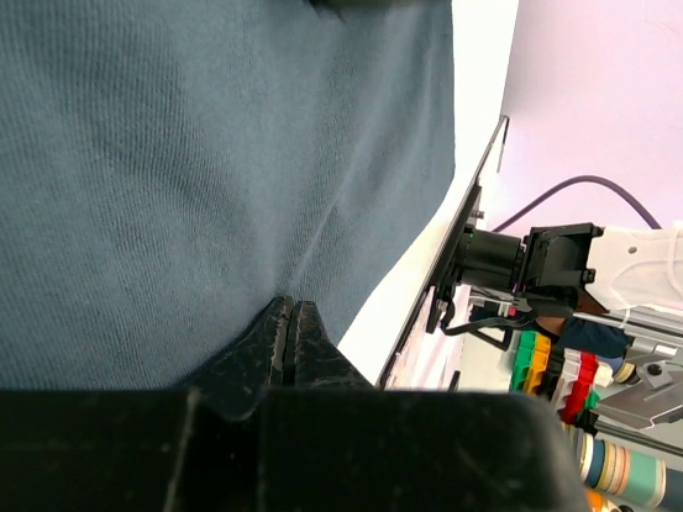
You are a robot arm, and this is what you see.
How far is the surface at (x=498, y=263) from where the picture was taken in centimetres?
51.2 centimetres
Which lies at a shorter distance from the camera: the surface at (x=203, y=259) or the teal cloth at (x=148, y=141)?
the teal cloth at (x=148, y=141)
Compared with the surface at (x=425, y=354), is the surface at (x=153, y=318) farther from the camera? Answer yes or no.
no
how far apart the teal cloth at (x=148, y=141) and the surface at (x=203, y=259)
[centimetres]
3.0 centimetres
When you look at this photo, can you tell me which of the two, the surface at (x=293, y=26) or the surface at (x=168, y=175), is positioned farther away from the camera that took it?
the surface at (x=293, y=26)
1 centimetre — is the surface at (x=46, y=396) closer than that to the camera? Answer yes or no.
no
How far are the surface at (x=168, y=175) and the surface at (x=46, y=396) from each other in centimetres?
4.8 centimetres
